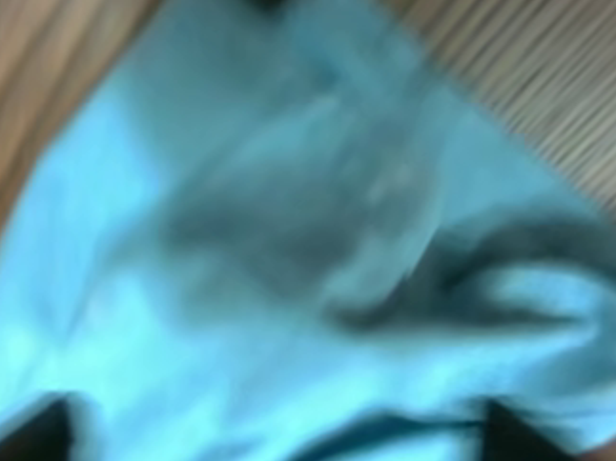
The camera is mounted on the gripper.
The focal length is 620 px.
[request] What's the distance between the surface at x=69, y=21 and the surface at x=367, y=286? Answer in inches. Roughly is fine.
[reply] 4
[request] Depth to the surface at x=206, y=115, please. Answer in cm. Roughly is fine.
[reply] 16
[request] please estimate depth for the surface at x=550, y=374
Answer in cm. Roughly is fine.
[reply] 21
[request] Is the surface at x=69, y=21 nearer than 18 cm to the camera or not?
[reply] yes
